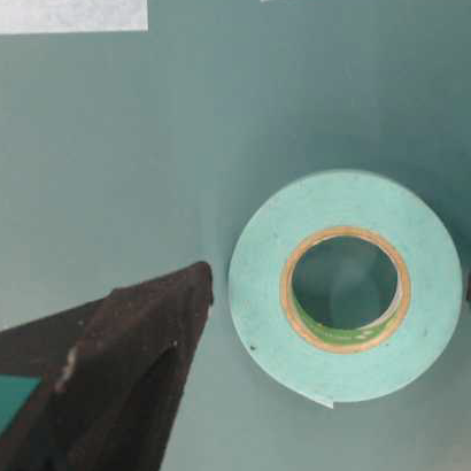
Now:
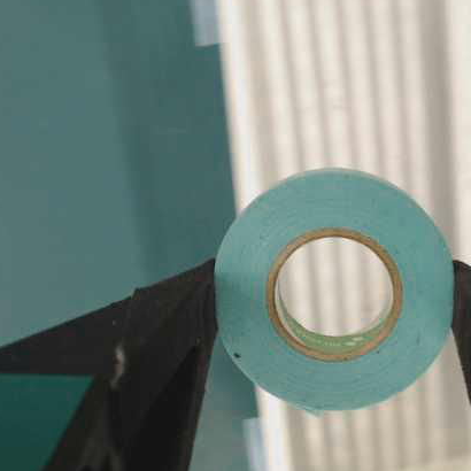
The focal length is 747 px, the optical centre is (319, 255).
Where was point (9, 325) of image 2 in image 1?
out of view
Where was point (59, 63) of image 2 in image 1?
out of view
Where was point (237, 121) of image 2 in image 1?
out of view
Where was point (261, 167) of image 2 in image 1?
out of view
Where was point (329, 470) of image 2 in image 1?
out of view
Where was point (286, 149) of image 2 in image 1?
out of view
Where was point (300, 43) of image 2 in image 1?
out of view
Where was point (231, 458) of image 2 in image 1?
out of view
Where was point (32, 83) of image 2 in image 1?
out of view
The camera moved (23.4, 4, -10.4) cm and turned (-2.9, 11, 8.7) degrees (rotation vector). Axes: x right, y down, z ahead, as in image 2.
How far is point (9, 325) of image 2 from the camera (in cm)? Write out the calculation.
Match in image 1: out of view, so can't triangulate
Depth by eye: about 32.5 cm
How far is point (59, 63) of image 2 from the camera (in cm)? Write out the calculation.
Match in image 1: out of view, so can't triangulate
Depth by eye: about 30.5 cm
